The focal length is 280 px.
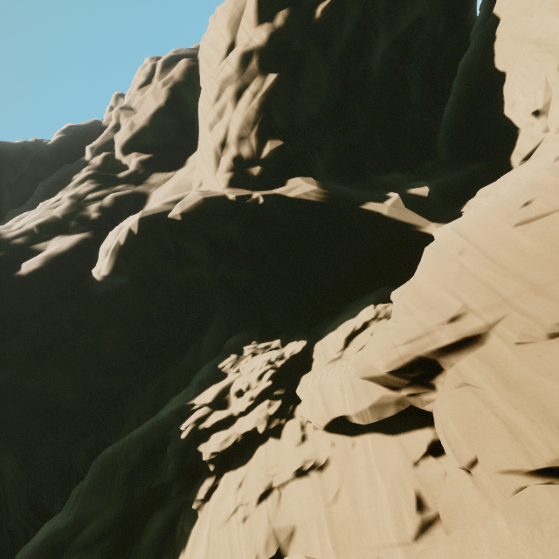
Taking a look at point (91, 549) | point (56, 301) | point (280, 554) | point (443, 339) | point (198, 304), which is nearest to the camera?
point (443, 339)

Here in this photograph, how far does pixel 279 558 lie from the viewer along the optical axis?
348 inches

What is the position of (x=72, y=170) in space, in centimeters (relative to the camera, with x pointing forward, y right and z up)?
(4156, -3085, 1617)

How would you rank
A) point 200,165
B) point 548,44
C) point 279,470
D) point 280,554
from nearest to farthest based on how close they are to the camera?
point 280,554
point 279,470
point 548,44
point 200,165

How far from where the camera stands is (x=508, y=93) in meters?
15.2

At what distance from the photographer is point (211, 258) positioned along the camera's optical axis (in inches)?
819

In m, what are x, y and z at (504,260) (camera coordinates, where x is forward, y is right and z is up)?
(8.77, 7.05, 0.59)

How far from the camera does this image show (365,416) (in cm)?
952

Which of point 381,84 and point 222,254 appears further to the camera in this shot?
point 381,84

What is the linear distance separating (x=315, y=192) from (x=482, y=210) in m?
10.1

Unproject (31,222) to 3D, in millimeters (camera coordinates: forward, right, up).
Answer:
(31422, -27936, 6432)

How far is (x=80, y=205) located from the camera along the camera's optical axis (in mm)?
32812

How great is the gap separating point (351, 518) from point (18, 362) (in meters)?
25.9

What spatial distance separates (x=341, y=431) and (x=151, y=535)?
10339 millimetres

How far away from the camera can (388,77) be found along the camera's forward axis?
22.7 m

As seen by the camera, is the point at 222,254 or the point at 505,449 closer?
the point at 505,449

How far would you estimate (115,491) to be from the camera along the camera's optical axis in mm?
15719

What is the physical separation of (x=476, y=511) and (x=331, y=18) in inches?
1130

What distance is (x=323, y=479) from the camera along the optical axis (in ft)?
31.4

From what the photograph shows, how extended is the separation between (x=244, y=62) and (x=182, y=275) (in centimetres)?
1736

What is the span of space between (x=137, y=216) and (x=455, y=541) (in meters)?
21.6

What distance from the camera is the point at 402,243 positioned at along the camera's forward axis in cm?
1588

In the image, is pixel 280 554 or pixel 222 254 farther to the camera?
pixel 222 254
